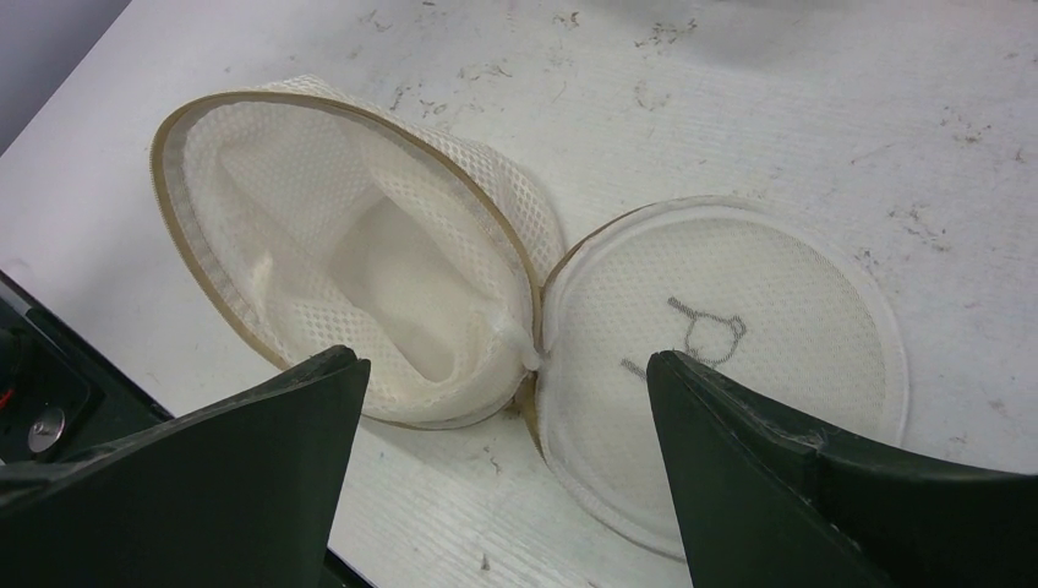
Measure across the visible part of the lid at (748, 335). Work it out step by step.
Physical size ~ 16.6 cm
Edges: (541, 444), (866, 274)
Apparent size = sqrt((866 - 541)**2 + (444 - 274)**2) = 367 px
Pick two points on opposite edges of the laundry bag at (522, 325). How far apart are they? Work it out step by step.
Physical size ~ 32.7 cm
Edges: (169, 230), (902, 427)
Apparent size = sqrt((902 - 169)**2 + (427 - 230)**2) = 759 px
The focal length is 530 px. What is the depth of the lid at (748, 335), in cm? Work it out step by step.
Distance from the camera = focal length * physical size / apparent size = 530 * 16.6 / 367 = 24.0 cm
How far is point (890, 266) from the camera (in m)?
0.24
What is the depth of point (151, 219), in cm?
41.5
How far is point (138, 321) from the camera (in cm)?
37.4
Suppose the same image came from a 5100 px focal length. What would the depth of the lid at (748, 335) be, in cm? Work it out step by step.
Distance from the camera = focal length * physical size / apparent size = 5100 * 16.6 / 367 = 230.7 cm
